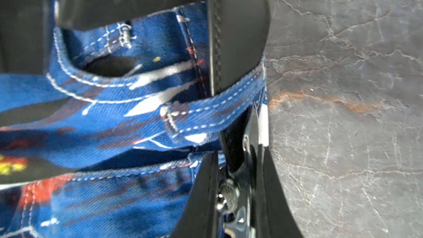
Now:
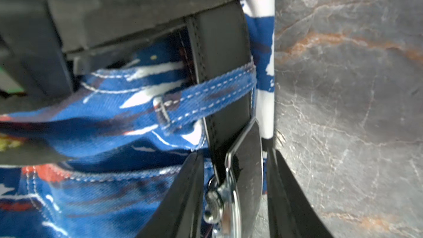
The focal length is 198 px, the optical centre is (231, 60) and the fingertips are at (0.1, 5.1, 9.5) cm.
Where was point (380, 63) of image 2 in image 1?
[331, 112]
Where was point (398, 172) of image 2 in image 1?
[355, 199]
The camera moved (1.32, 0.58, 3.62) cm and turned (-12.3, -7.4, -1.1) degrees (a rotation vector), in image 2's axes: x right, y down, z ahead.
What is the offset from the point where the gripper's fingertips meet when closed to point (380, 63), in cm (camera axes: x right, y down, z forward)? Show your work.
In image 1: (331, 112)
Lens distortion: small
Corrected for the turn = (331, 112) rotated by (12.3, 7.4, 1.1) degrees = (361, 73)
Parallax in x = 361 - 380 = -19 px
Pixels from centre = 361 - 231 = 130 px
Depth = (focal length × move right - pixels from centre × move ahead) / parallax = (198 × 1.32 - 130 × 3.62) / (-19) = (261.36 - 470.6) / (-19) = -209.24 / (-19) = 11.0 cm
Right of the camera = (x - centre x) × depth / focal length = (380 - 231) × 11.0 / 198 = 8.3 cm
Down from the camera = (y - centre y) × depth / focal length = (63 - 60) × 11.0 / 198 = 0.2 cm
From the fingertips = (right, down, depth) - fingertips = (8.3, 0.2, 11.0) - (0.1, 5.1, 9.5) = (8.2, -4.9, 1.5) cm
Between the fingers? no
